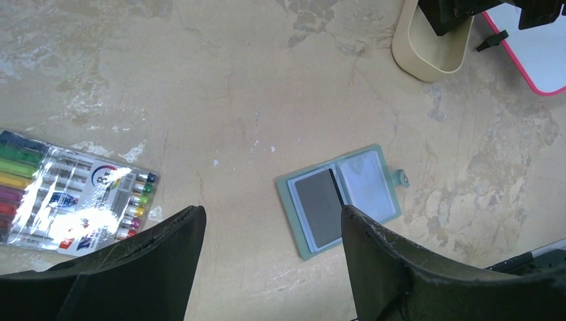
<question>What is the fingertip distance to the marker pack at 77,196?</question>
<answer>23 centimetres</answer>
